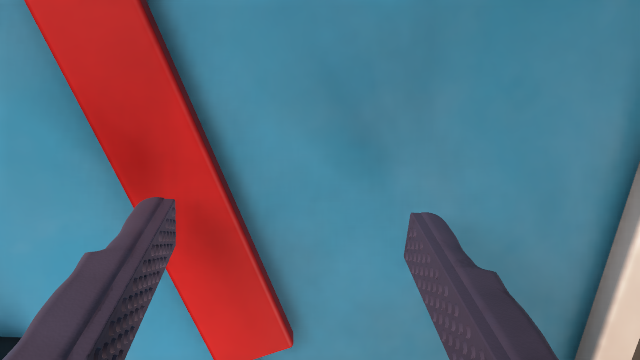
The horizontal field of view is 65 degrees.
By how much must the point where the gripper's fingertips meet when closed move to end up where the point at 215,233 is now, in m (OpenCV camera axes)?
(-0.029, 0.003, 0.017)

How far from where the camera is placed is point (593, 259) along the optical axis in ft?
0.687

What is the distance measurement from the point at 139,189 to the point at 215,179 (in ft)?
0.087

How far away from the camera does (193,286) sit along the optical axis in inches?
7.53

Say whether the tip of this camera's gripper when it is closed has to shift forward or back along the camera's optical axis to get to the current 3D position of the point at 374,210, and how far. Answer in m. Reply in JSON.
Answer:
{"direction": "forward", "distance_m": 0.028}

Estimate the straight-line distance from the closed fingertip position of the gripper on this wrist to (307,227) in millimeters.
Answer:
30

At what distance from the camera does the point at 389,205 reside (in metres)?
0.195

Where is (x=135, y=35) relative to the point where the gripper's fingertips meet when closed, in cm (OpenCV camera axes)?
(-4.9, -6.1, -0.9)

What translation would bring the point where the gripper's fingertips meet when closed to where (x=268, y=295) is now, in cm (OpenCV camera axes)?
(-1.1, 2.8, 2.8)

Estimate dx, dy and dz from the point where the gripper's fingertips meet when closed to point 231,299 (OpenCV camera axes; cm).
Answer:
(-2.5, 3.0, 2.7)

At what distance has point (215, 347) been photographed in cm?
20.2

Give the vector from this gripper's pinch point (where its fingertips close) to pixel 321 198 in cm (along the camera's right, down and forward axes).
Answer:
(0.9, -0.9, 2.5)

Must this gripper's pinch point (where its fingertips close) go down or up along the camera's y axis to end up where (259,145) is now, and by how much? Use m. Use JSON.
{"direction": "up", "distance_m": 0.029}

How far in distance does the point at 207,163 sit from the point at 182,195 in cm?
1.5

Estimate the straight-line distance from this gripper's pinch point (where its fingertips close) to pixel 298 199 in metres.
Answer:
0.026

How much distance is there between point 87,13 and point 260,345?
5.31 inches

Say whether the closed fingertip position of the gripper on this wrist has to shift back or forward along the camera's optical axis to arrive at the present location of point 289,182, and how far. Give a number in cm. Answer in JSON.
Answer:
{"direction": "forward", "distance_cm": 2.2}

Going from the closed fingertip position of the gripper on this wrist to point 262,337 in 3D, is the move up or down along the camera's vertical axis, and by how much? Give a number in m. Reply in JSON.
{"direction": "down", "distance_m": 0.047}

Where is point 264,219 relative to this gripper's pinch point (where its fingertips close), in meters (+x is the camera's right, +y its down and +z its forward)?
(-0.013, -0.001, 0.027)

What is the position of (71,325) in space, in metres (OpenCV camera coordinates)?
(-0.047, 0.028, 0.097)
